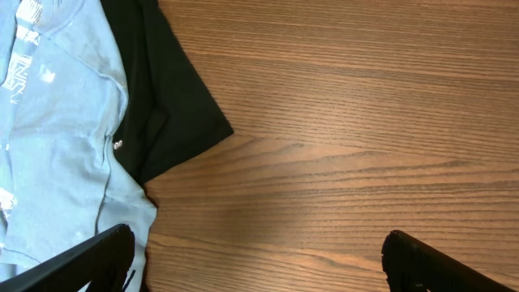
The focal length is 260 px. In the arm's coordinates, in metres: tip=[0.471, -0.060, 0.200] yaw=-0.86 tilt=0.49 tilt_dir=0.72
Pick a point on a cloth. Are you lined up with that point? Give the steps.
Cloth: pixel (175, 125)
Going straight down, the gripper lands at: (260, 182)
Gap right in the picture ≈ -0.097 m
Gap up in the picture ≈ 0.064 m
Picture right, in the arm's axes = (cos(yaw), sin(yaw)) = (cos(-0.86), sin(-0.86)) = (0.652, -0.758)
Picture up, in the arm's axes = (-sin(yaw), cos(yaw)) = (0.758, 0.652)
Move = gap right × picture right + gap up × picture up = -0.097 × (0.652, -0.758) + 0.064 × (0.758, 0.652) = (-0.015, 0.115) m
Target = tip + move = (0.471, -0.060) + (-0.015, 0.115) = (0.456, 0.055) m
Distance to move = √((-0.015)² + 0.115²) = 0.116 m
Lined up (within 0.02 m)? 0.116 ≥ 0.02, so no
